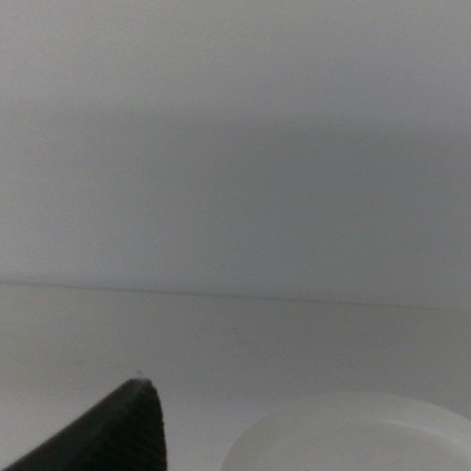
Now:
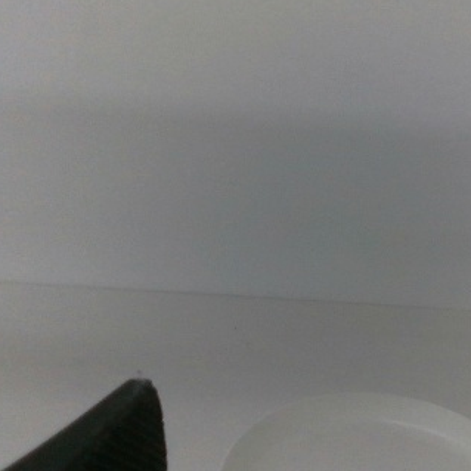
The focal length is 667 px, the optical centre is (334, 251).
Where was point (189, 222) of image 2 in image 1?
[188, 223]
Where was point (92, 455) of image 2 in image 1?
on the gripper
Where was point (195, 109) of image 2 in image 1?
[194, 111]
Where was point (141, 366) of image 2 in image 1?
[140, 367]
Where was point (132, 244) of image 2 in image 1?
[131, 245]
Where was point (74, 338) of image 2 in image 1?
[73, 339]
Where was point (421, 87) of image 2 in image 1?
[419, 89]
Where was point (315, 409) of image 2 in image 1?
[313, 410]
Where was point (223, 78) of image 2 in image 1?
[222, 80]
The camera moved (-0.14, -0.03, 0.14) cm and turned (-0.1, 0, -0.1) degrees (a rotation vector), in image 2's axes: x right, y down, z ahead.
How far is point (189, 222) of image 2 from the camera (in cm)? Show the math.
In image 1: (188, 223)
Lens distortion: small
With the camera's turn undone = (188, 223) rotated by (0.1, 0, 0.1) degrees = (188, 222)
Parallax in x = 188 - 189 = -1 px, too small to triangulate
Depth ≈ 65.1 cm
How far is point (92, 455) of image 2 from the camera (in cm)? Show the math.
In image 1: it moves with the camera, so can't triangulate
Depth ≈ 8.9 cm
